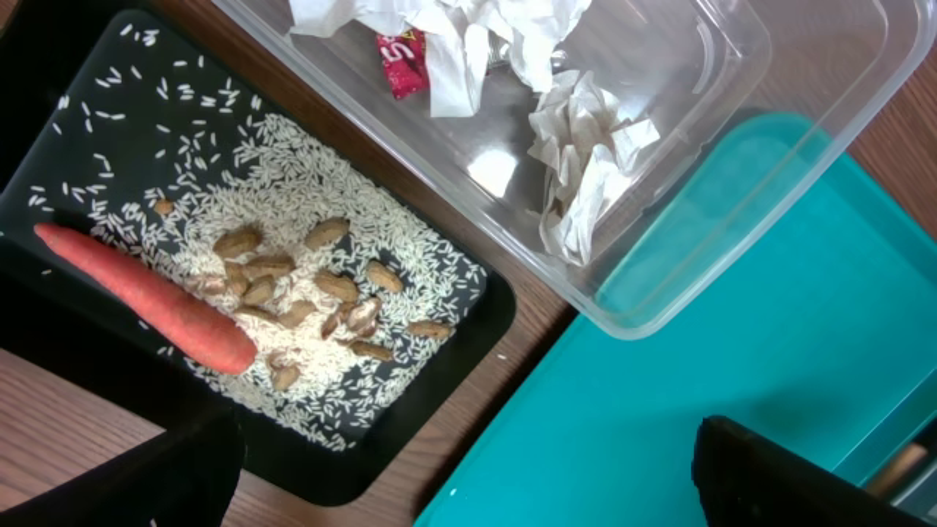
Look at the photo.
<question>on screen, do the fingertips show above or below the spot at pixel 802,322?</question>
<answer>below</answer>
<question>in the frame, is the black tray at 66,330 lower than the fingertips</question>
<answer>no</answer>
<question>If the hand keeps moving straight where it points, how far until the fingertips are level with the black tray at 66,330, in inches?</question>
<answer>about 6.1 in</answer>
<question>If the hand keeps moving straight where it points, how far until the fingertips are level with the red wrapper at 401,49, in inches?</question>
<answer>about 6.9 in</answer>
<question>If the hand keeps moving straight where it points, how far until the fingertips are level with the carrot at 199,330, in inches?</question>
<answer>about 6.1 in</answer>
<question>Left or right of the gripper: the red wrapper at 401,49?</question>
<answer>left</answer>
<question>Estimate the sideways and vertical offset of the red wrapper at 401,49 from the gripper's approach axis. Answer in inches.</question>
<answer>1.3 in to the left, 2.6 in up</answer>
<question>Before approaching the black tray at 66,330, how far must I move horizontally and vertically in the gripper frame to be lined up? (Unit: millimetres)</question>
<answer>231 mm to the left, 81 mm down</answer>
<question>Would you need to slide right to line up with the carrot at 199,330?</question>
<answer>no</answer>
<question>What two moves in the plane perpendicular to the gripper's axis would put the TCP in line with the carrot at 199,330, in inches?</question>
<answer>6.0 in to the left, 3.1 in down</answer>
